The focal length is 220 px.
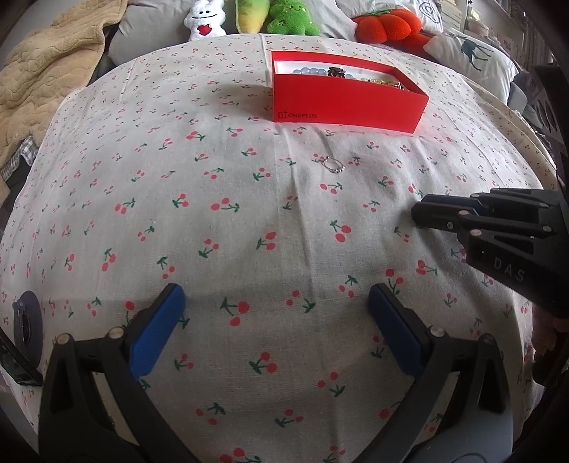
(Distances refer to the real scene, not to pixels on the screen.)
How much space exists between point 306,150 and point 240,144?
5.6 cm

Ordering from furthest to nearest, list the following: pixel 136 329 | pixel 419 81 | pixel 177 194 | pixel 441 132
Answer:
pixel 419 81
pixel 441 132
pixel 177 194
pixel 136 329

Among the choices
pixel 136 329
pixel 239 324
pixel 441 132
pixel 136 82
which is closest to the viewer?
pixel 136 329

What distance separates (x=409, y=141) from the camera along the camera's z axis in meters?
0.19

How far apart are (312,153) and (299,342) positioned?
5.68 inches

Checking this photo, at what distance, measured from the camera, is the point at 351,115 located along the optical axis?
0.20 meters

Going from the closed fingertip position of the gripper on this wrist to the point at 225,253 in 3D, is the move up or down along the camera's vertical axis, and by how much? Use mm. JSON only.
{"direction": "up", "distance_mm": 18}

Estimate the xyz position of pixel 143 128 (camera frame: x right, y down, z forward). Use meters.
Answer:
(-0.150, -0.109, 0.201)

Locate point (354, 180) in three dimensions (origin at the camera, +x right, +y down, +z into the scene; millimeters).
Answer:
(62, -34, 161)

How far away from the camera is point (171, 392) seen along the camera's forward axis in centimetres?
7.3

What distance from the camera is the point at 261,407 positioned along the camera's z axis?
72 millimetres

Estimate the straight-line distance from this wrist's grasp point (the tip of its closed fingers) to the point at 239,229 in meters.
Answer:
0.04

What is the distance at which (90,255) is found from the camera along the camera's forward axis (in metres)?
0.12

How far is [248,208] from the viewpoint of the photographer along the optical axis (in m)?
0.14

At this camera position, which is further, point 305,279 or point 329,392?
point 305,279

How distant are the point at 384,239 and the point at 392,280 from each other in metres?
0.03

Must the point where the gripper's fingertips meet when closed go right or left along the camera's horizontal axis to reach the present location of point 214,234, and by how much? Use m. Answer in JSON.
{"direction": "left", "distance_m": 0.036}

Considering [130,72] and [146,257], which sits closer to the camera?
[146,257]

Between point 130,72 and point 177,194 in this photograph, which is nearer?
point 177,194

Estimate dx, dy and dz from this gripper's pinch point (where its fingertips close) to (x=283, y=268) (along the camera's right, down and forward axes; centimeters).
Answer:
(0.5, -1.1, -1.5)

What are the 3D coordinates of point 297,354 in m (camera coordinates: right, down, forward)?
(0.011, 0.059, 0.088)

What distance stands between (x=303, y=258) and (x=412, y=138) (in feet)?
0.64

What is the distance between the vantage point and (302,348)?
8.9 centimetres

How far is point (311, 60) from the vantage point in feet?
0.73

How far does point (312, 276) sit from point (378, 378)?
0.07m

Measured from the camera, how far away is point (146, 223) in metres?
0.13

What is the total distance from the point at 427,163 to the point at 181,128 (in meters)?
0.25
